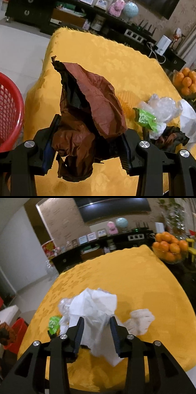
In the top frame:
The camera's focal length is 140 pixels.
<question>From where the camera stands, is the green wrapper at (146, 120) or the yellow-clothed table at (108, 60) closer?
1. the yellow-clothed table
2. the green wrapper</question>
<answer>2. the green wrapper</answer>
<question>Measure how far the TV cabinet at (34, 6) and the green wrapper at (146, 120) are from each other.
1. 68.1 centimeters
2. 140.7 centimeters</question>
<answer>2. 140.7 centimeters</answer>
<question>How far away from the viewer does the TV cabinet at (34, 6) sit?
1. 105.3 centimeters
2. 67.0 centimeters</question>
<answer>1. 105.3 centimeters</answer>
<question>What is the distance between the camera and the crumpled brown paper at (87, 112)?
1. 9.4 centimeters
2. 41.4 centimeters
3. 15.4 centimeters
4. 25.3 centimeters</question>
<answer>1. 9.4 centimeters</answer>
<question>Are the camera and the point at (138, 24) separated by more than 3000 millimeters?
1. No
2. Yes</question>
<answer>1. No</answer>
